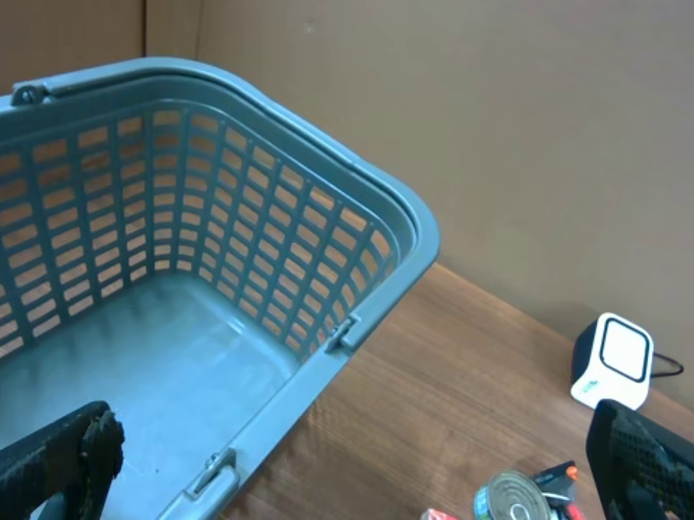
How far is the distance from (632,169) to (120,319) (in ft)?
2.13

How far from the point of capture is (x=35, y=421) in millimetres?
414

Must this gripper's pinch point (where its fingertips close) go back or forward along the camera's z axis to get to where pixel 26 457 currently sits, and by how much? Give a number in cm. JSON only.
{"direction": "back", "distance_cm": 2.4}

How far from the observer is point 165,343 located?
50.3cm

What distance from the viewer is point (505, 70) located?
0.60 m

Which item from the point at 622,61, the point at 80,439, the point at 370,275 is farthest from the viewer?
the point at 622,61

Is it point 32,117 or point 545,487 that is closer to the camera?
point 32,117

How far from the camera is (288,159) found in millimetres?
421

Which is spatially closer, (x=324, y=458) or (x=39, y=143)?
(x=39, y=143)

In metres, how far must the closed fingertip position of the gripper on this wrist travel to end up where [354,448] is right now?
0.46

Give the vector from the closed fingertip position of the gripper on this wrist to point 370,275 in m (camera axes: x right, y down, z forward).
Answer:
(0.021, -0.020, 0.320)

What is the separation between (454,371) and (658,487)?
0.58 m

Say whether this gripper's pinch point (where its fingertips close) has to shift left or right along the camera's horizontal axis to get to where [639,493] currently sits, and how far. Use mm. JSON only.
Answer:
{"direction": "right", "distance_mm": 50}

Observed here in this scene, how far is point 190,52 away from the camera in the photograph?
2.524 feet

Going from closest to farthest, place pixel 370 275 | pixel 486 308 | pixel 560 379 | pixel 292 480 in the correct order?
1. pixel 370 275
2. pixel 292 480
3. pixel 560 379
4. pixel 486 308

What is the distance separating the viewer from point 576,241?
68.7 centimetres

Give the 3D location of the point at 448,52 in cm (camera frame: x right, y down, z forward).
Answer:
(13.6, -27.7, 62.2)

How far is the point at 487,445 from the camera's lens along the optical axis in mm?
572

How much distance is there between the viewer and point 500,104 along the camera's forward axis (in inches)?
24.79

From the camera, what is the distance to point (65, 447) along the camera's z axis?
7.9 cm

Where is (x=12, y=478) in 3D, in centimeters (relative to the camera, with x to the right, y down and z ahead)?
(-4.9, 3.2, 6.8)

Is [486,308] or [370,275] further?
[486,308]

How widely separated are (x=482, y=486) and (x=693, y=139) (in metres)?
0.48

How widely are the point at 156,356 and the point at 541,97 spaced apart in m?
0.56

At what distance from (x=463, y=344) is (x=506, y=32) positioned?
0.42 meters

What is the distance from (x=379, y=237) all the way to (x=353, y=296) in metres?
0.07

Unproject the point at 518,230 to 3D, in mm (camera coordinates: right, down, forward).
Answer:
(264, -46, 716)
